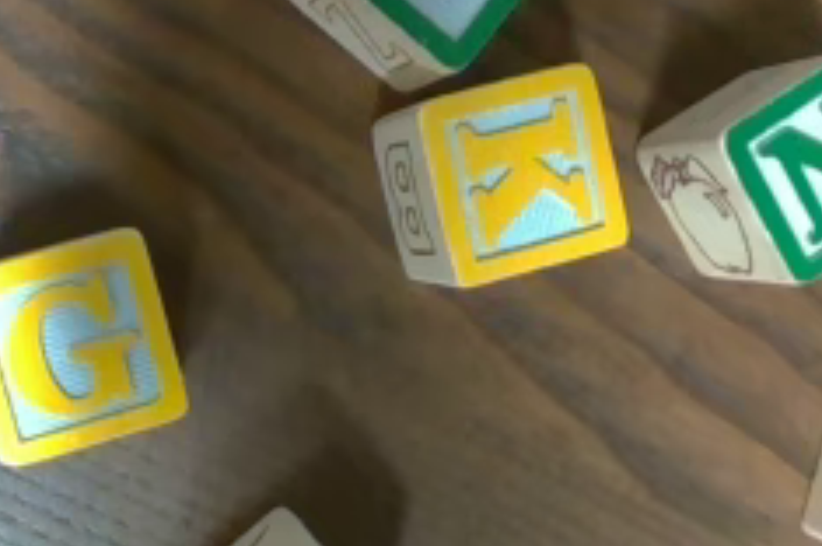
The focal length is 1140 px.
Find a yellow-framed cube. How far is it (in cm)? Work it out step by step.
Pixel: (57, 309)
Edge pixels: (40, 249), (96, 441)
Size in pixels = √((96 - 40)² + (441 - 249)²) = 200 px
Physical size ≈ 3.0 cm
Distance from the camera = focal length · physical size / size in pixels = 1140 · 3.0 / 200 = 17.1 cm
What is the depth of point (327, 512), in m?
0.209
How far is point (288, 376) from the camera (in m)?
0.207
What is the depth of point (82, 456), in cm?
20.2
